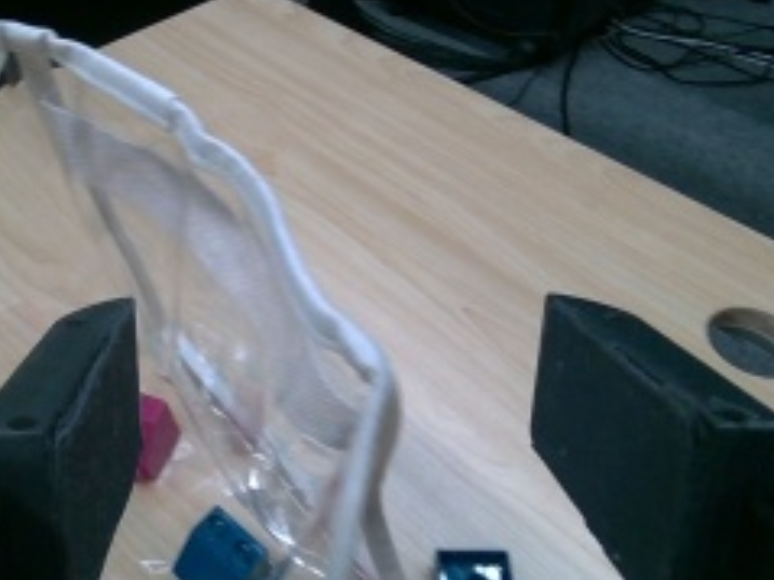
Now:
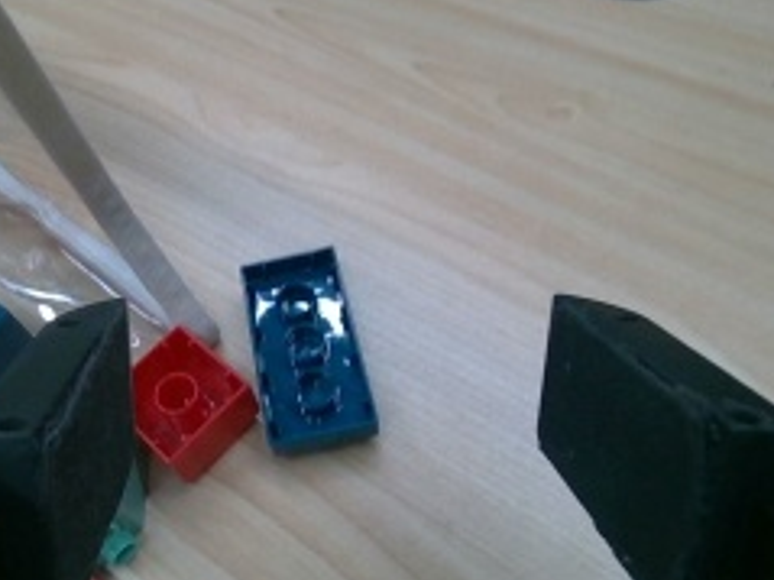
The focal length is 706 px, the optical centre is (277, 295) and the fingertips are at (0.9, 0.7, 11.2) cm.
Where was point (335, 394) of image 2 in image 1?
out of view
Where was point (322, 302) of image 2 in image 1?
out of view
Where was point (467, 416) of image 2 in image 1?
out of view
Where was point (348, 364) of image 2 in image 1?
out of view
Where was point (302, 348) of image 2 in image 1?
out of view
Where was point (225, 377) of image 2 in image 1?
out of view
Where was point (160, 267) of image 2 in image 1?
[386, 546]
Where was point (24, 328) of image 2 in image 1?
[268, 561]
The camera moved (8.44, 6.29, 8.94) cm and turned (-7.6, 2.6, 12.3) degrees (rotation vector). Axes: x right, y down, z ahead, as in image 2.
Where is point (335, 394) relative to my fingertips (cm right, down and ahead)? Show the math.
Same point in image 1: out of view, so can't triangulate
Estimated depth ≈ 20.4 cm
Right of the camera = (x - centre x) * depth / focal length = (335 - 277) * 20.4 / 706 = 1.7 cm
Down from the camera = (y - centre y) * depth / focal length = (394 - 295) * 20.4 / 706 = 2.9 cm
From the fingertips = (right, down, depth) - fingertips = (1.7, 2.9, 20.4) - (0.9, 0.7, 11.2) = (0.8, 2.2, 9.2) cm
Between the fingers? no
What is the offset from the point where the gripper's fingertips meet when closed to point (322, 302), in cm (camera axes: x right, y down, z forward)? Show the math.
Same point in image 1: out of view, so can't triangulate
Estimated depth ≈ 22.5 cm
Right of the camera = (x - centre x) * depth / focal length = (322 - 277) * 22.5 / 706 = 1.4 cm
Down from the camera = (y - centre y) * depth / focal length = (302 - 295) * 22.5 / 706 = 0.2 cm
From the fingertips = (right, down, depth) - fingertips = (1.4, 0.2, 22.5) - (0.9, 0.7, 11.2) = (0.5, -0.5, 11.3) cm
Between the fingers? no
